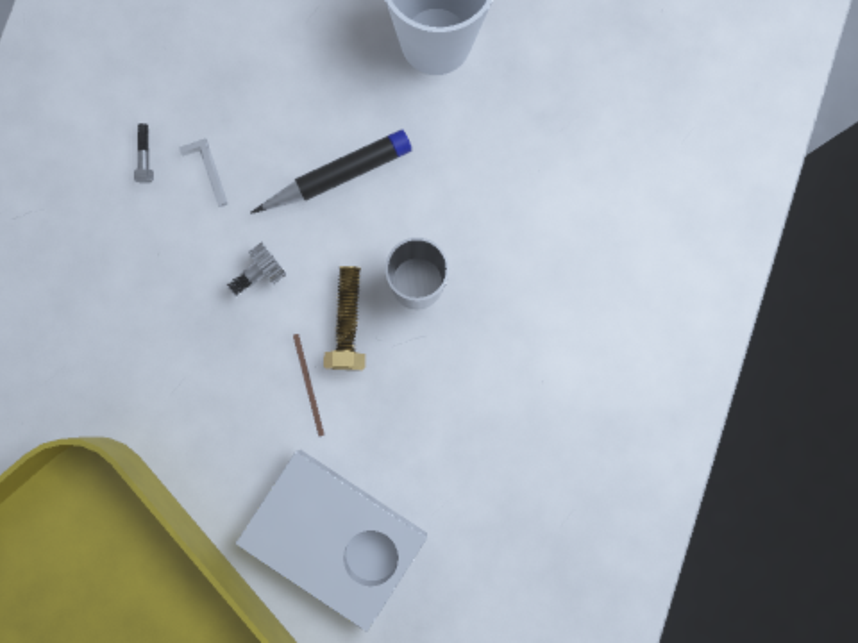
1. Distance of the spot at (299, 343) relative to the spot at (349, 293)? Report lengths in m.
0.051 m
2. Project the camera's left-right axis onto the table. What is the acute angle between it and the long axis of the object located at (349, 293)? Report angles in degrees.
87 degrees
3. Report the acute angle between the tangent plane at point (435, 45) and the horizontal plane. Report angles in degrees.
84 degrees
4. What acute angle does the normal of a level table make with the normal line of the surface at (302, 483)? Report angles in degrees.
0 degrees
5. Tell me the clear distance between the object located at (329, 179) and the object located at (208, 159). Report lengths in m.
0.019 m
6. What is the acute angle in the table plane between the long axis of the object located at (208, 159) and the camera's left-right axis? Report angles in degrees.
71 degrees
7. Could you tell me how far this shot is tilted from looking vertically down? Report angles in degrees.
6 degrees
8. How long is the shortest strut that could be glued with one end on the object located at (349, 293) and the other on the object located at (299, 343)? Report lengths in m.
0.016 m
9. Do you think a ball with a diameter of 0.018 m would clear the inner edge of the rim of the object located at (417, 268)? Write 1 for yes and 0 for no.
1
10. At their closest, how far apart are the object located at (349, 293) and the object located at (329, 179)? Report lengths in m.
0.054 m
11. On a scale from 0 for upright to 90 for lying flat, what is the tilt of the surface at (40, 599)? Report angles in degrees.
90 degrees
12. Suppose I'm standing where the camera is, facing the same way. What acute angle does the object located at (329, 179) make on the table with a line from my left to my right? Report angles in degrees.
26 degrees
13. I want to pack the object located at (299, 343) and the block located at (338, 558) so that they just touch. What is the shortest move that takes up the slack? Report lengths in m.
0.014 m
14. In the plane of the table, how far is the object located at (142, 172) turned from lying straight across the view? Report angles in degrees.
87 degrees
